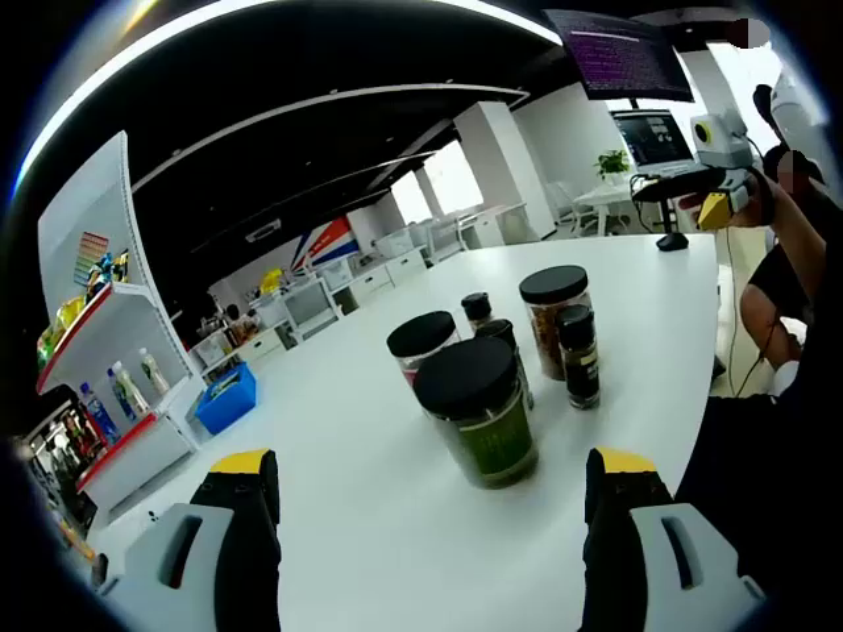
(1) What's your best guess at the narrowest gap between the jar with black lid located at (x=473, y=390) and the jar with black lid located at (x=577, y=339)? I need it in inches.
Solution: 2
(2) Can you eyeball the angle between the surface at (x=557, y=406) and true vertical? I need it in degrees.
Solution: 90
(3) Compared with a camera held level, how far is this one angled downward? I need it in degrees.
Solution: 18
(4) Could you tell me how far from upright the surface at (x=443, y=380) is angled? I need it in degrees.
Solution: 89
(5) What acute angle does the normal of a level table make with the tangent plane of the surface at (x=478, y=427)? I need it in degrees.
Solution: 1
